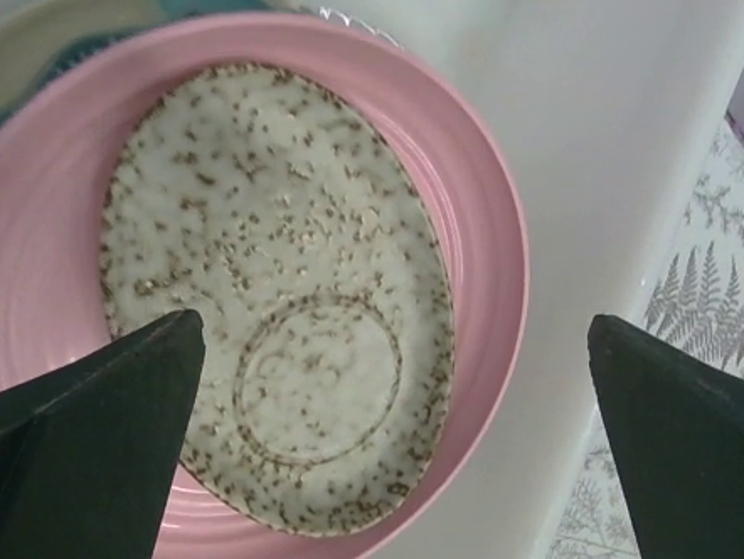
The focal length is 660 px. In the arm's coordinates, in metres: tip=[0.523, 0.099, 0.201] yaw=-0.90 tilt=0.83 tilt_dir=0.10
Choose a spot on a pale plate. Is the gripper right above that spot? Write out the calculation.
Pale plate: at (263, 209)
Where the gripper would land: (271, 258)
Offset right in the picture: about -0.003 m
Offset up in the picture: about 0.016 m
Picture right, in the arm's axes = (cos(yaw), sin(yaw)) = (cos(-0.90), sin(-0.90)) = (0.622, -0.783)
Picture up, in the arm's axes = (-sin(yaw), cos(yaw)) = (0.783, 0.622)
Move = offset right * picture right + offset up * picture up = -0.003 * (0.622, -0.783) + 0.016 * (0.783, 0.622) = (0.011, 0.012) m
New position = tip + move = (0.523, 0.099) + (0.011, 0.012) = (0.534, 0.111) m
Distance to move = sqrt(0.011^2 + 0.012^2) = 0.016 m
Lined up (within 0.02 m)? 0.016 < 0.02, so yes
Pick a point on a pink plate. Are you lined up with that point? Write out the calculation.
Pink plate: at (7, 308)
Where the gripper would land: (271, 258)
Offset right in the picture: about -0.078 m
Offset up in the picture: about -0.005 m
Picture right, in the arm's axes = (cos(yaw), sin(yaw)) = (cos(-0.90), sin(-0.90)) = (0.622, -0.783)
Picture up, in the arm's axes = (-sin(yaw), cos(yaw)) = (0.783, 0.622)
Move = offset right * picture right + offset up * picture up = -0.078 * (0.622, -0.783) + (-0.005) * (0.783, 0.622) = (-0.052, 0.058) m
New position = tip + move = (0.523, 0.099) + (-0.052, 0.058) = (0.471, 0.157) m
Distance to move = sqrt((-0.052)^2 + 0.058^2) = 0.078 m
Lined up (within 0.02 m)? 0.078 >= 0.02, so no
